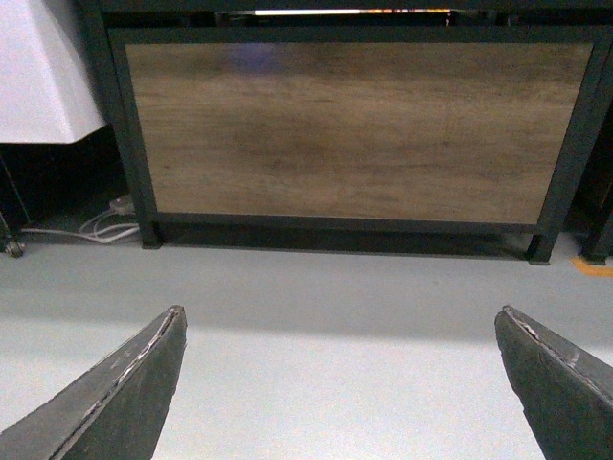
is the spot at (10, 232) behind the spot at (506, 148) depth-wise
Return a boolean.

true

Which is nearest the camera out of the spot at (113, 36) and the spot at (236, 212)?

Pretty sure it's the spot at (113, 36).

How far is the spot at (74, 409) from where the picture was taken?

6.4 cm, roughly.

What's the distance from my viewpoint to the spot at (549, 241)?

It's 99.9 cm away.

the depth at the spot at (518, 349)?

About 8.9 cm from the camera.

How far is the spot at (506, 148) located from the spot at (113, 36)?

92.0 cm or so.

